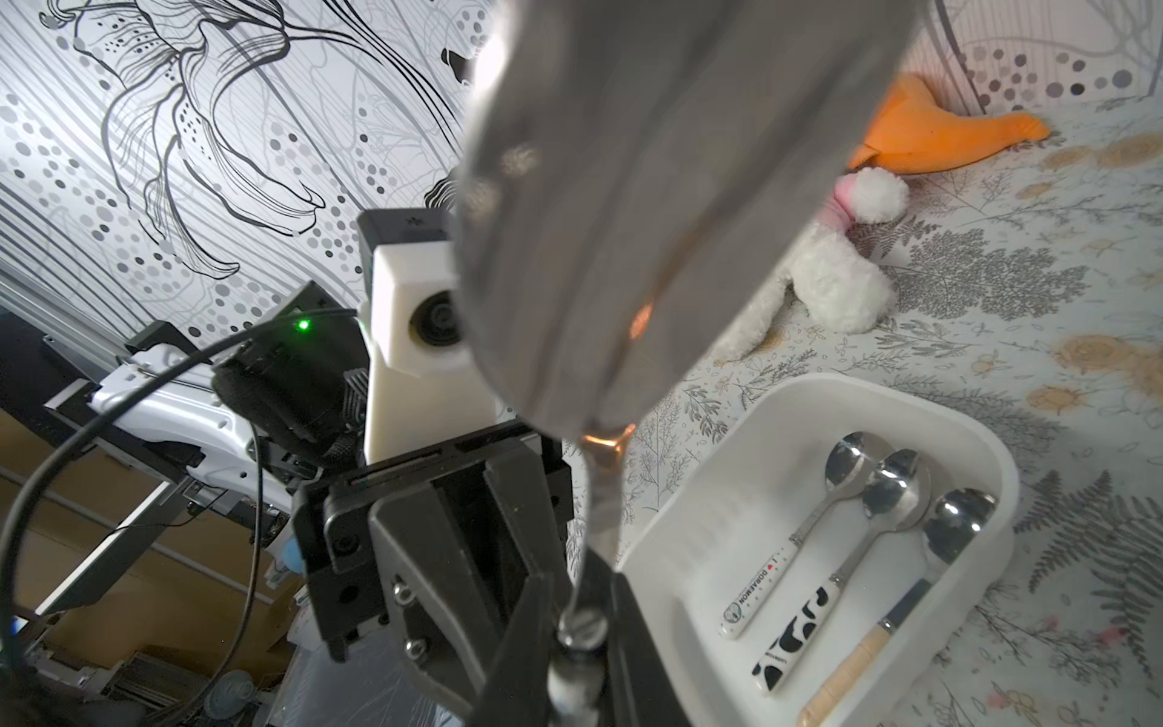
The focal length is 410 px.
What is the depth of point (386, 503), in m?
0.125
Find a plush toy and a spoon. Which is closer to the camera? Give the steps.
Plush toy: pixel (845, 294), depth ≈ 37.5 cm
Spoon: pixel (862, 448), depth ≈ 30.5 cm
Comparison: 30.5 < 37.5
Answer: spoon
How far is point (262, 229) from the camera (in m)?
0.581
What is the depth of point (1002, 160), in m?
0.406
